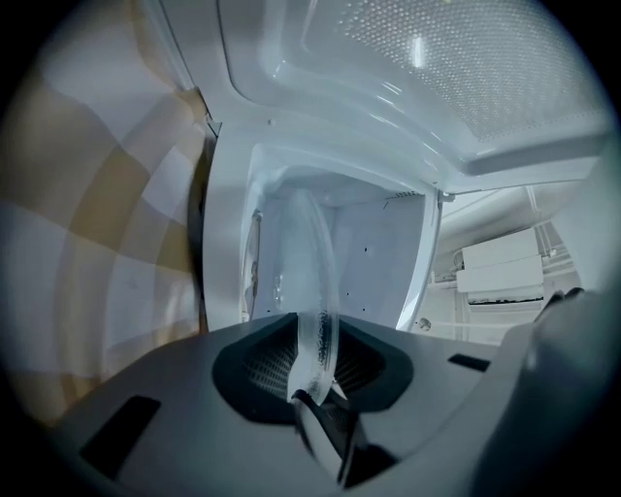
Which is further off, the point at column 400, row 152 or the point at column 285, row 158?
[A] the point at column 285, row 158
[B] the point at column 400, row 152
A
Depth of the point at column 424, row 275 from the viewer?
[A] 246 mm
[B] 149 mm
B
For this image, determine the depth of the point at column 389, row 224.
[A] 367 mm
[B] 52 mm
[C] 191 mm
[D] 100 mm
C
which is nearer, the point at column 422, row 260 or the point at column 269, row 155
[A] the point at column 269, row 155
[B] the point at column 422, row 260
A
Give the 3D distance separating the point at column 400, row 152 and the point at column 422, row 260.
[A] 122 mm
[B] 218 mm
A
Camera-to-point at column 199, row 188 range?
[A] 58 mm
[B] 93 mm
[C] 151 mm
B
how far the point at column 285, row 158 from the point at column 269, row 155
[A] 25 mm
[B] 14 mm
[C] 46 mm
B
